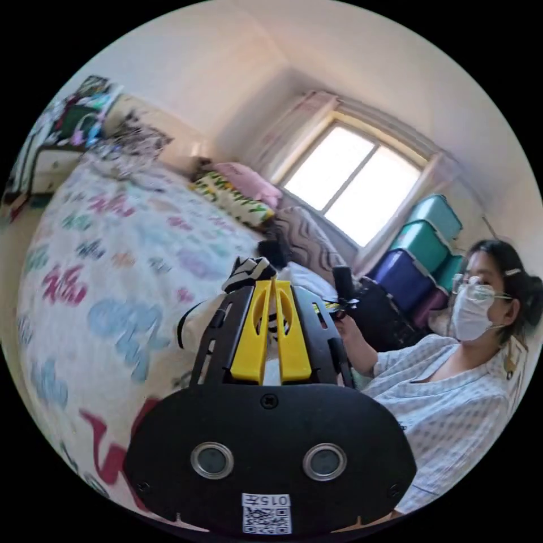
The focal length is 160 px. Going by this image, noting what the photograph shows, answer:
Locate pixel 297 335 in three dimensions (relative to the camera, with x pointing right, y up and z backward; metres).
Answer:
(0.012, -0.030, -0.078)

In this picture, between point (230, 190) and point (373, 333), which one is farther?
point (230, 190)

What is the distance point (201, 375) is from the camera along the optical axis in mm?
60

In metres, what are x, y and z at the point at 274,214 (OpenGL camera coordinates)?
(0.000, 0.617, -1.492)

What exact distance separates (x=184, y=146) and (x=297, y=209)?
1539 mm

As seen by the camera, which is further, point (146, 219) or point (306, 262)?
point (306, 262)

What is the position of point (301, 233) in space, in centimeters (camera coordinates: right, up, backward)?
(23.1, 36.8, -130.5)

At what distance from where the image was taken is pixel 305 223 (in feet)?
4.404

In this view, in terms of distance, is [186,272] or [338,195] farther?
[338,195]

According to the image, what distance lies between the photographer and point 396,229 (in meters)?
1.185

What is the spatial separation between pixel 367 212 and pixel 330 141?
120.2 centimetres

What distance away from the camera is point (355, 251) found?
1545 mm

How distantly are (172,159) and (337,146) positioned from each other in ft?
6.878

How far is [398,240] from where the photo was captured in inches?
43.03

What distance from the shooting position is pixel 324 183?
1.771 meters

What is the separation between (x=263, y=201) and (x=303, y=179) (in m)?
0.822

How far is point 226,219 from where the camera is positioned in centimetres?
113.0

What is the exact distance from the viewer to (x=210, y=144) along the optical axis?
4.978 feet

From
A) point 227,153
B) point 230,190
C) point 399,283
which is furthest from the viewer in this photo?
point 227,153

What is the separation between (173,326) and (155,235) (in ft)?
1.133

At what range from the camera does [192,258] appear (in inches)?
18.25

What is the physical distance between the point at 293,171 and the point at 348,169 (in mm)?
731

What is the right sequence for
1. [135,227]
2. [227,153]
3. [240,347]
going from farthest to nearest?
[227,153] → [135,227] → [240,347]
